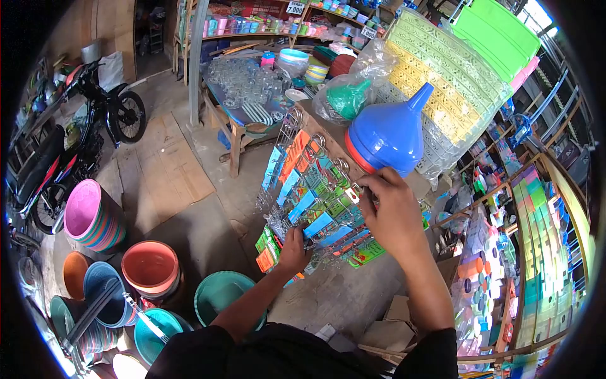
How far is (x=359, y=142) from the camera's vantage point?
1.008 feet

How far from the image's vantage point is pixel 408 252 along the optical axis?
0.741ft

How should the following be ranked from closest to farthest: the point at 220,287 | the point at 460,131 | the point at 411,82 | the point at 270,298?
1. the point at 460,131
2. the point at 411,82
3. the point at 270,298
4. the point at 220,287

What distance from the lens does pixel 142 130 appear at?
1.343 meters

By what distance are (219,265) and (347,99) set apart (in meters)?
1.277

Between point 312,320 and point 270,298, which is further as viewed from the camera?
point 312,320

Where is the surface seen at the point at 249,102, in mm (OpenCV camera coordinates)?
(-388, -636, 1243)

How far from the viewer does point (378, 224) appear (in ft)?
0.805

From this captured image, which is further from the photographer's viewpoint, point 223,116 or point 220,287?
point 223,116

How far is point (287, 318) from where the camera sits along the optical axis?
1187 millimetres

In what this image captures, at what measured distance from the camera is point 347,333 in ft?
3.916

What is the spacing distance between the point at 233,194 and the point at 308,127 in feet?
4.225

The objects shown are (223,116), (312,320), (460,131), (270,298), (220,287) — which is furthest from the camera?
(223,116)

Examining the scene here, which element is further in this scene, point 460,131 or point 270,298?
point 270,298

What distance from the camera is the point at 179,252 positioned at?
1.106 meters

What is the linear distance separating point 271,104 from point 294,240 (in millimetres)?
1177

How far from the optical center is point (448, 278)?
124.8cm

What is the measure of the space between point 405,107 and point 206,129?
187.4 centimetres

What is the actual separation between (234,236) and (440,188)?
51.12 inches

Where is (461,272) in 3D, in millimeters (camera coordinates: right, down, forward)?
(1225, 627, 1046)

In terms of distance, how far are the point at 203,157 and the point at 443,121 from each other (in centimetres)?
173.3

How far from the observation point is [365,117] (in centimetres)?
30.3

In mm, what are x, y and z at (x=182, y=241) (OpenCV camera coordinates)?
(-865, 350, 1154)
